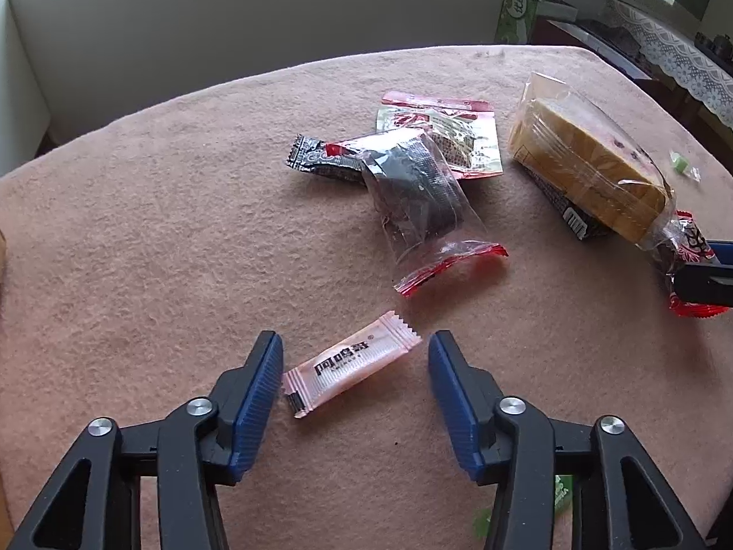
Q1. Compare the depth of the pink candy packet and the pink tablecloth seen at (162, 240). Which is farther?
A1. the pink tablecloth

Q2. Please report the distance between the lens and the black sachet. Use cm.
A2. ~17.5 cm

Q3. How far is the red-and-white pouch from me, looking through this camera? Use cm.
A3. ~19.1 cm

